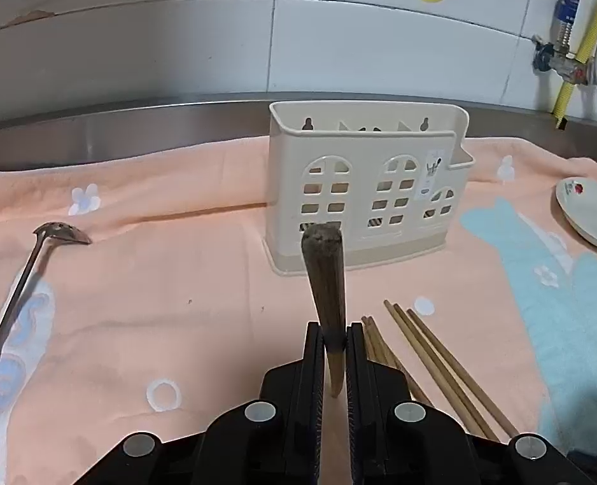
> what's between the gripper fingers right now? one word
stick
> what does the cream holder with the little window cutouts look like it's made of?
molded plastic
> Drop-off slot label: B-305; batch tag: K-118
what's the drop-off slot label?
B-305
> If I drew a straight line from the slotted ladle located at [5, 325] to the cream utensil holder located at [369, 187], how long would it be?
34 cm
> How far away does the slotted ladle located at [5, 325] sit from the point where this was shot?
26 cm
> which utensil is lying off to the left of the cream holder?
a ladle
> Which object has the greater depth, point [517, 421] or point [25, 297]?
Point [25, 297]
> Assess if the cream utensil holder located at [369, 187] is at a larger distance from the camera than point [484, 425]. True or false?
True
